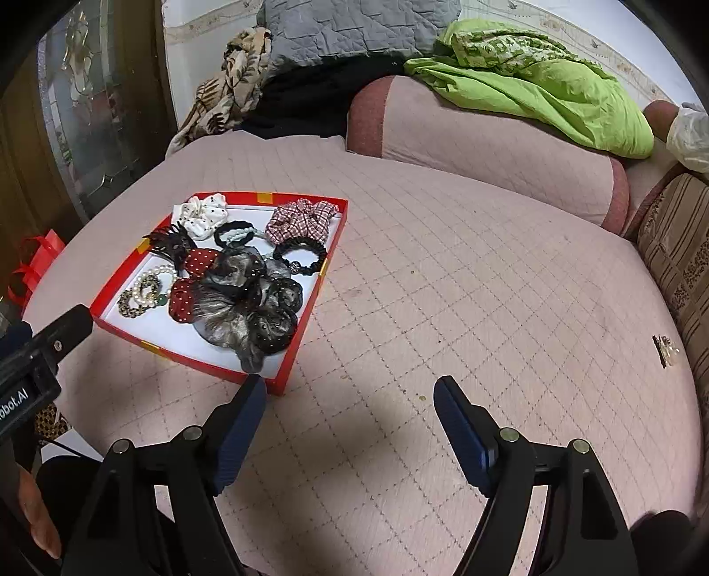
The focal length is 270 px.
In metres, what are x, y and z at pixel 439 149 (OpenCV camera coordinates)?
(0.203, -0.357, 0.523)

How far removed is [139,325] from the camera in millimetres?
232

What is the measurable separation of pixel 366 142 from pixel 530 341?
0.557 meters

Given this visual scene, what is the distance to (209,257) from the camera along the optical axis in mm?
247

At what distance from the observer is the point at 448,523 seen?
14.1cm

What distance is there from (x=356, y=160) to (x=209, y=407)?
538 mm

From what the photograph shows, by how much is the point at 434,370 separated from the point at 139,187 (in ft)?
2.515

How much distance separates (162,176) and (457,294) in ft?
2.324

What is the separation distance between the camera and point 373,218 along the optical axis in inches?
14.72

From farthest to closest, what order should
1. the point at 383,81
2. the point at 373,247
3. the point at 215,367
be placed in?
1. the point at 383,81
2. the point at 373,247
3. the point at 215,367

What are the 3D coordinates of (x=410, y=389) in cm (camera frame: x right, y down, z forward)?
(5.0, 6.9, 21.5)

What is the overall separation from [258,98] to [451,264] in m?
0.759

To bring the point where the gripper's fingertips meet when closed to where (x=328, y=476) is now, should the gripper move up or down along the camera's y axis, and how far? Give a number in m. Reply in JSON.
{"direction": "down", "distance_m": 0.085}

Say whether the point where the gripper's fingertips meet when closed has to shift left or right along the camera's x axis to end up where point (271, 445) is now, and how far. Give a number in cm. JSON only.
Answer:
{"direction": "left", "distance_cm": 6.0}

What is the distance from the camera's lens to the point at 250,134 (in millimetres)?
615

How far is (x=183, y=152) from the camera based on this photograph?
0.602 meters

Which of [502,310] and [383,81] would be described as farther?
[383,81]

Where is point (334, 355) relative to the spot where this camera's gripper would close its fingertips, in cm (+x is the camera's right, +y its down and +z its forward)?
(-1.4, 0.6, 10.5)

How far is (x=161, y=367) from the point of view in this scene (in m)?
0.209

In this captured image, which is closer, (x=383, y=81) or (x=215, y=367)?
(x=215, y=367)

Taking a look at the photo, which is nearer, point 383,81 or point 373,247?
point 373,247

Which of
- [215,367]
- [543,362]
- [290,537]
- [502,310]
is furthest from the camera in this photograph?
[502,310]

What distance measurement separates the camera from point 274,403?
20.1cm

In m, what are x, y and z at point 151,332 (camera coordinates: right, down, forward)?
(-0.207, 0.027, 0.228)

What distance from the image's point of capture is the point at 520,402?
0.670 ft

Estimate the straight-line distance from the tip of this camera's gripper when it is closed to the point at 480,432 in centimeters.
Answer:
7.0

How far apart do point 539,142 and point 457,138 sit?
0.683 ft
